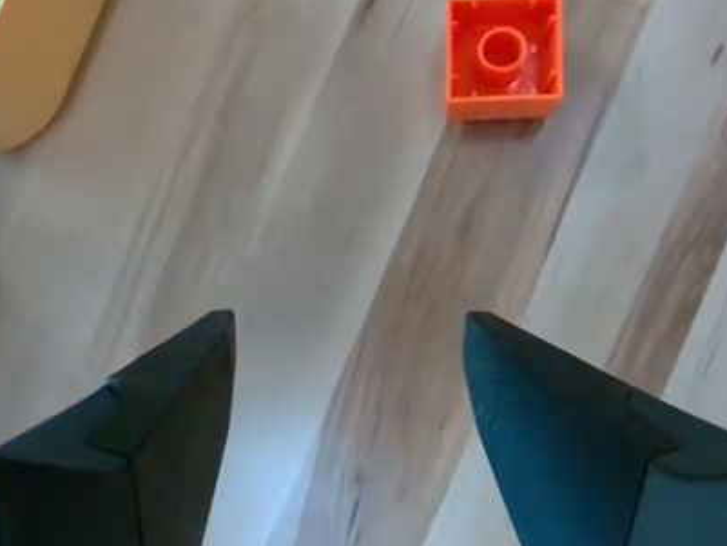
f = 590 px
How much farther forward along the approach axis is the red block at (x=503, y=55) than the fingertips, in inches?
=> 3.4 inches
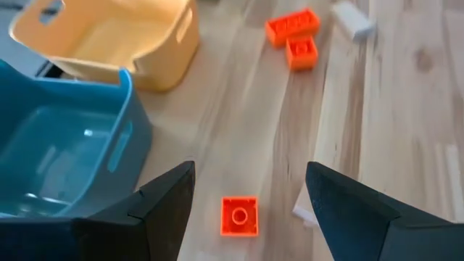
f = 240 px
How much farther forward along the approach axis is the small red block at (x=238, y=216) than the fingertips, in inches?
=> 3.1 inches
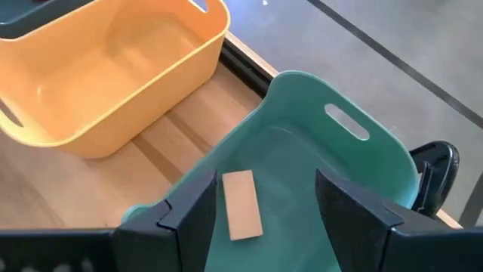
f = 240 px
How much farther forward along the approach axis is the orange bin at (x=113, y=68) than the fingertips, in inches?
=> 7.7 inches
